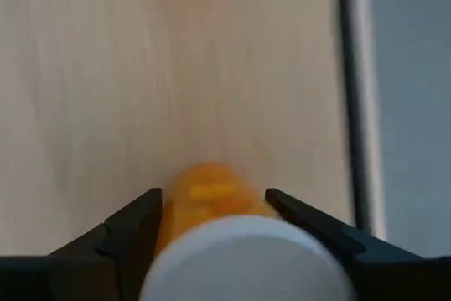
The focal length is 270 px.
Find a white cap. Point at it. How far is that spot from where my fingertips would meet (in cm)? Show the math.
Where the fingertips would meet: pixel (217, 198), depth ≈ 10.9 cm
White cap: pixel (244, 258), depth ≈ 5.9 cm
Ahead = object depth - fingertip depth = 5.9 - 10.9 = -5.0 cm
Right of the fingertips ≈ 0.1 cm
Down from the fingertips ≈ 0.5 cm
Distance = sqrt(ahead^2 + right^2 + down^2) = sqrt((-5.0)^2 + 0.1^2 + 0.5^2) = 5.0 cm
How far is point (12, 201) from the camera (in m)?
0.115
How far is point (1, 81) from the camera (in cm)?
10.5
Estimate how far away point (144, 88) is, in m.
0.110
